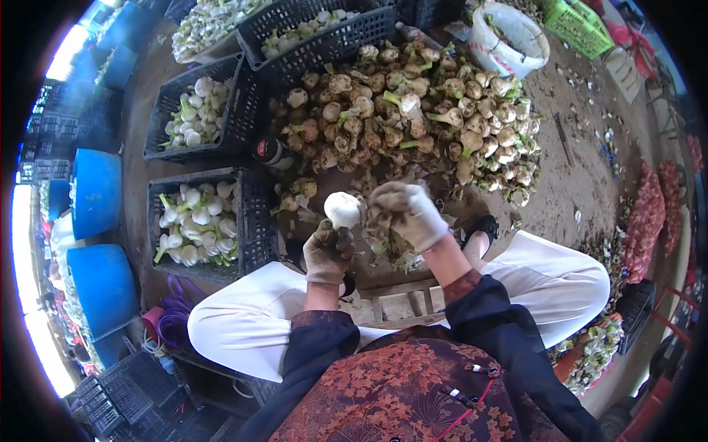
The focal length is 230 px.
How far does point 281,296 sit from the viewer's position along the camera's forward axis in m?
0.453

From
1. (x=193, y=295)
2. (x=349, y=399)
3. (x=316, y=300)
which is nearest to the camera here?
(x=349, y=399)

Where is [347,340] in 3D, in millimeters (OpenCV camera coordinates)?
(-29, 209, 378)

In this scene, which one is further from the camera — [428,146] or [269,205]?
[269,205]

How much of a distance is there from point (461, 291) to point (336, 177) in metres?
0.485

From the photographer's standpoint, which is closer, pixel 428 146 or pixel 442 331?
pixel 442 331

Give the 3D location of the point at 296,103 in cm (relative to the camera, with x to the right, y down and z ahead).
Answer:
(-20.2, -36.7, 59.6)

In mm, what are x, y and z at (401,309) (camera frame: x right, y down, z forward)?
(123, 278, 711)

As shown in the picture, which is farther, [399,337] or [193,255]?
[193,255]

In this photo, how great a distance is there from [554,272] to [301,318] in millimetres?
483

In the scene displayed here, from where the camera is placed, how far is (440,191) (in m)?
0.655

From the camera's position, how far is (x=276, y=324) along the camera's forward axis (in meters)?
0.382

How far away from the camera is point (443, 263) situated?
0.334 metres

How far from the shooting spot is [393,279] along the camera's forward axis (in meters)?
0.681

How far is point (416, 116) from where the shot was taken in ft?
1.575

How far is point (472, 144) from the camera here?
50.7cm

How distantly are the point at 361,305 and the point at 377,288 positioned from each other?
8.9 centimetres

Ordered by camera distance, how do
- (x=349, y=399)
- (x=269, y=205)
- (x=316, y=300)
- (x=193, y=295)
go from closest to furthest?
1. (x=349, y=399)
2. (x=316, y=300)
3. (x=269, y=205)
4. (x=193, y=295)

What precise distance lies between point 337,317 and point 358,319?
0.374m

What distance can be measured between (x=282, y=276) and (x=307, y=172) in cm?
31.3

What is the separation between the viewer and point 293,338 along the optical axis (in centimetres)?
35.6

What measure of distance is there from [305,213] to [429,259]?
445 mm

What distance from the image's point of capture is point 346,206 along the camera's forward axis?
1.179 ft
